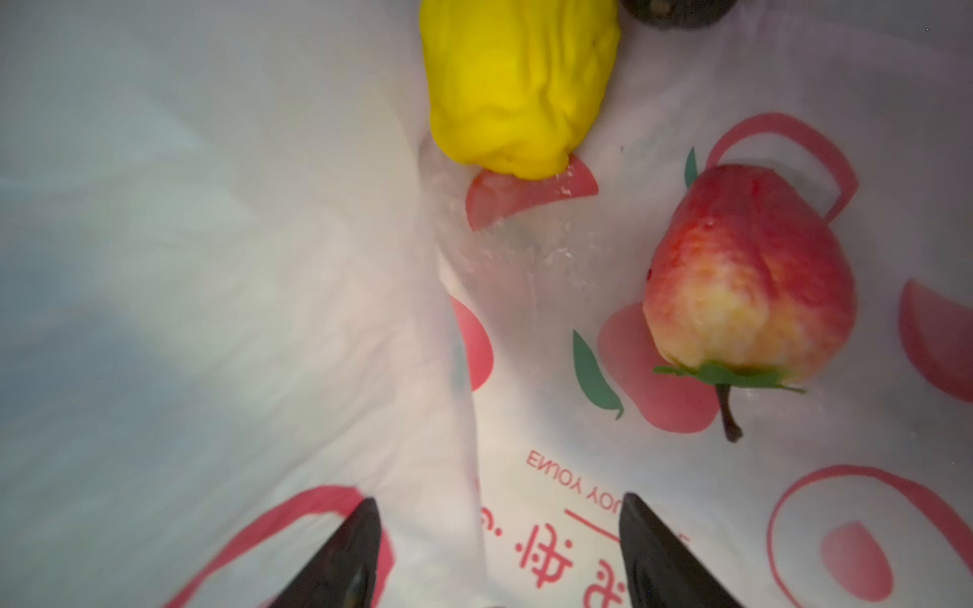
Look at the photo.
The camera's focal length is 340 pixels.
If the screen darkens row by row starting at the top, which of the red-and-yellow fruit at [747, 278] or the yellow lemon goes dark first?
Answer:
the yellow lemon
Which way would you flick the red-and-yellow fruit at [747, 278], left or right from the camera's view, to shrink its gap to the yellow lemon?
Answer:
left
In a frame centered on the yellow lemon with image x pointing right, is the x coordinate of the red-and-yellow fruit at [747, 278] negative or positive?
Answer:
positive
